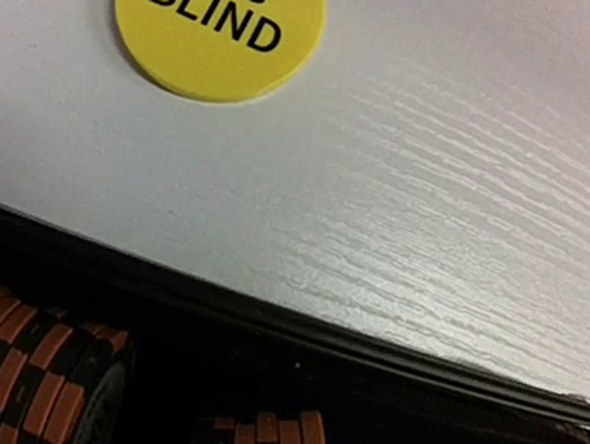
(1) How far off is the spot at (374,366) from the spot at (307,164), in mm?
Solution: ~52 mm.
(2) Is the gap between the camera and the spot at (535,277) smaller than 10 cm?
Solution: No.
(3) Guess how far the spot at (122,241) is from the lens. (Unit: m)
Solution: ~0.124 m.
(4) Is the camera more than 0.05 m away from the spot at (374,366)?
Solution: Yes.
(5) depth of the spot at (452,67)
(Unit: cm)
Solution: ~14.2 cm.
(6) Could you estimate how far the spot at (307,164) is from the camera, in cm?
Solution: ~13.3 cm.
